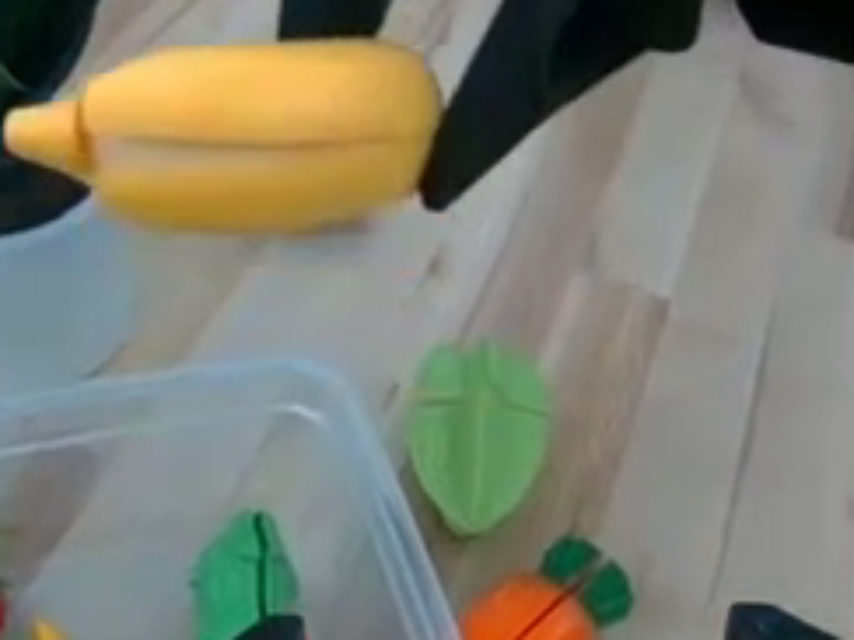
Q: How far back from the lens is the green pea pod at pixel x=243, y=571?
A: About 35.7 cm
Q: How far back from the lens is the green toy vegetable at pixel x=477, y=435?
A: About 40.2 cm
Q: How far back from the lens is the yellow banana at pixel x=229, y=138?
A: About 18.3 cm
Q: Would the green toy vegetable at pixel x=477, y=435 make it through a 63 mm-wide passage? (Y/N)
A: Y
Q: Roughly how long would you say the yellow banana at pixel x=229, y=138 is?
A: About 7.3 cm
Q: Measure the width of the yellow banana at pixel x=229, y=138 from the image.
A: About 3.0 cm
